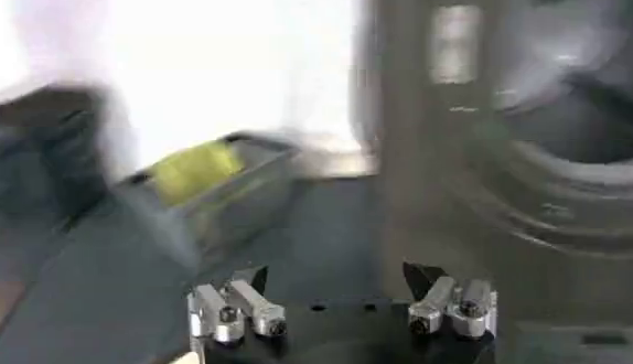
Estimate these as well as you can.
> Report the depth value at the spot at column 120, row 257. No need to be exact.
Approximately 118 centimetres.
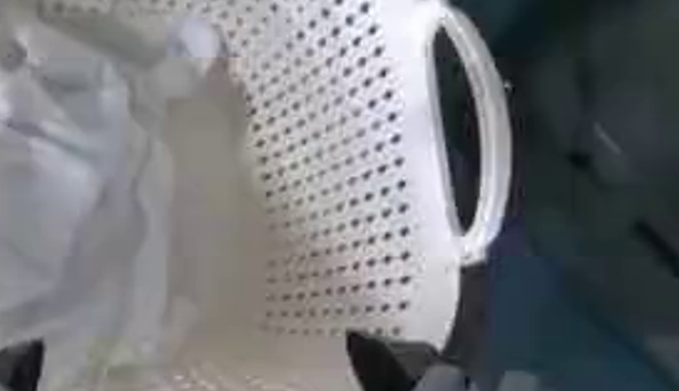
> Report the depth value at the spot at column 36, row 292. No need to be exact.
Approximately 44 centimetres.
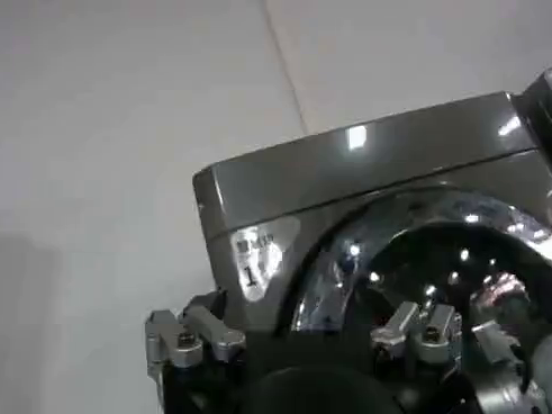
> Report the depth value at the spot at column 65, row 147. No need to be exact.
Approximately 146 centimetres.
